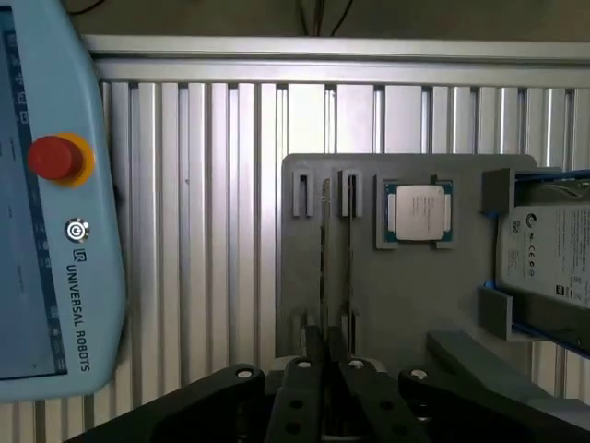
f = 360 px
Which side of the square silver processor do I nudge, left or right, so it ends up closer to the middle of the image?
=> right
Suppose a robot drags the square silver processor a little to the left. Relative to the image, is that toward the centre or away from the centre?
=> toward the centre
